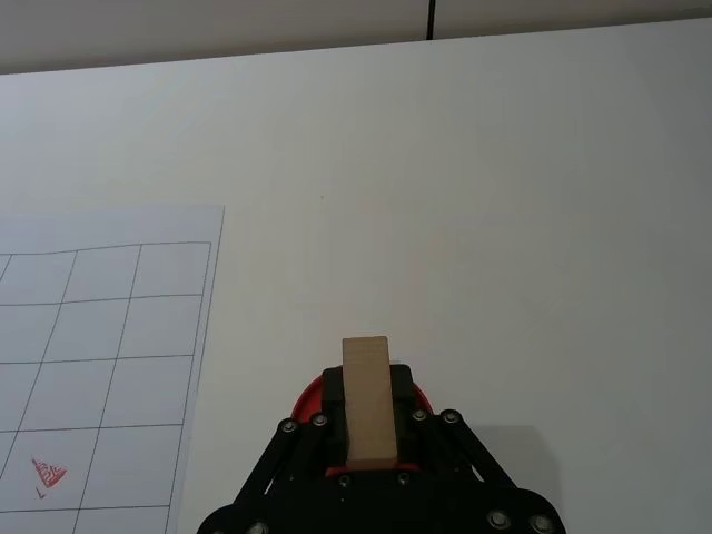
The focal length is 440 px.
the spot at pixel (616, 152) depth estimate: 273 millimeters
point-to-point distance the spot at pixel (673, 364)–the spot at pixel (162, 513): 251 millimeters
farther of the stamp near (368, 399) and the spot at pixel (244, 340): the spot at pixel (244, 340)
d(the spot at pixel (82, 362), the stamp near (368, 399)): 161 millimeters
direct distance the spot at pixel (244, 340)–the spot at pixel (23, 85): 283 millimeters
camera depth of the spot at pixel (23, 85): 333 millimeters
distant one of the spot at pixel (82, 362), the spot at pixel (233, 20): the spot at pixel (233, 20)
